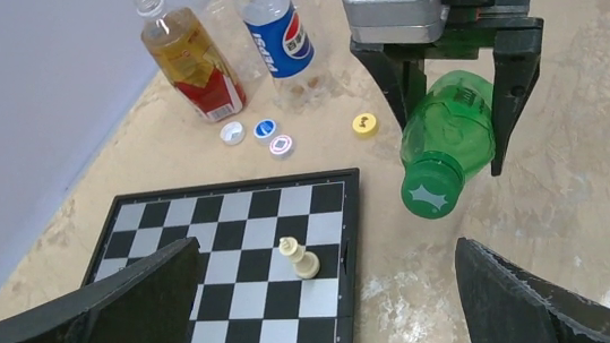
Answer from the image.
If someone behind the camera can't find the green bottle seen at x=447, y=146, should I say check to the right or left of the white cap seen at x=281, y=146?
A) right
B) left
A

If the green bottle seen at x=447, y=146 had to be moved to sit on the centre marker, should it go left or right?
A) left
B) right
A

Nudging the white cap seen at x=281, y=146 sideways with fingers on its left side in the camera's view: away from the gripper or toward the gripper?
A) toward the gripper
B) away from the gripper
A

